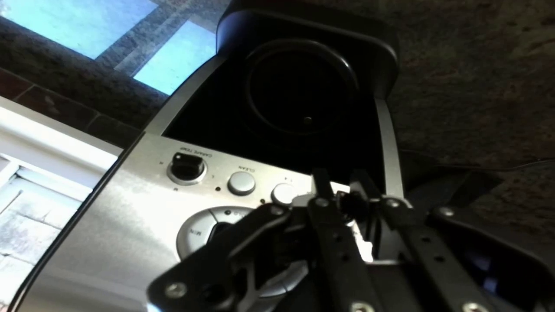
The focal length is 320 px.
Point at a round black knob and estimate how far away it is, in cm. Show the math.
Location: (187, 167)
Endpoints: (168, 165), (204, 173)
Size in pixels = √((204 − 168)² + (173 − 165)²) = 37 px
Physical size ≈ 1.9 cm
Depth = focal length × physical size / size in pixels = 320 × 1.9 / 37 = 16.4 cm
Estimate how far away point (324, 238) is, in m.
0.098
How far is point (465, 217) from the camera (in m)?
0.117
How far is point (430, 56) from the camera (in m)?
0.350
